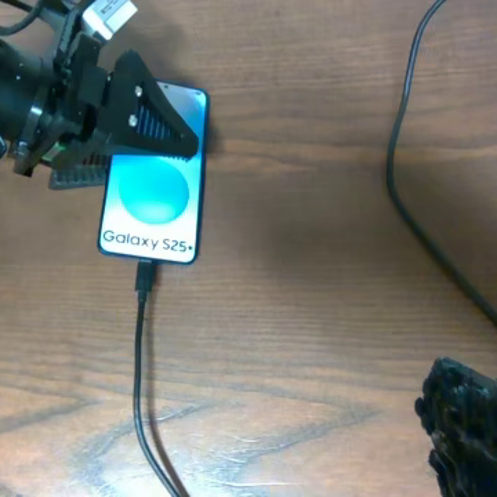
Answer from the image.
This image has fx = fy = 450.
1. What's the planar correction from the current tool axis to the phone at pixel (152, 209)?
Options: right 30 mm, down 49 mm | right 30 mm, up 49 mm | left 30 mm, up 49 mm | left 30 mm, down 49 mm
left 30 mm, down 49 mm
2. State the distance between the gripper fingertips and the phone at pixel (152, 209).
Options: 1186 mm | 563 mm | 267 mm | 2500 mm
267 mm
